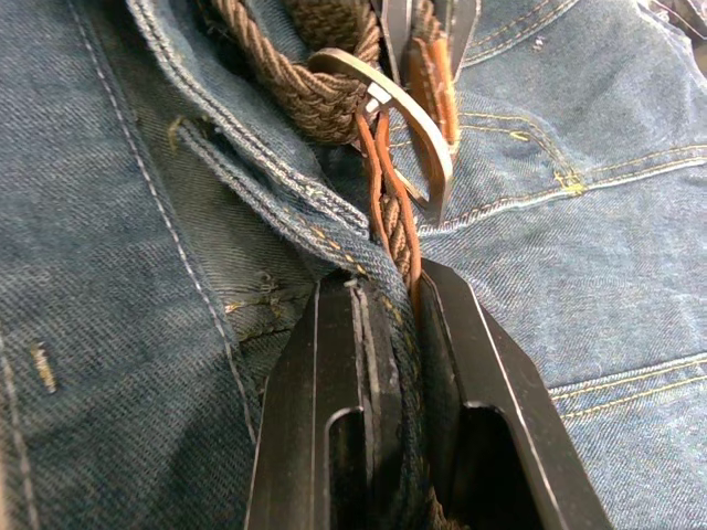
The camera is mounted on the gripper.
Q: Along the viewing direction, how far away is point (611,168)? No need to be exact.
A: 8 in
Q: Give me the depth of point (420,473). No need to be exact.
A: 3 in
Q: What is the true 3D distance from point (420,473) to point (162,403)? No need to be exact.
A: 2 in
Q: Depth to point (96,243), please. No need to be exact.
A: 3 in
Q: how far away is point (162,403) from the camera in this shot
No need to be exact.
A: 3 in
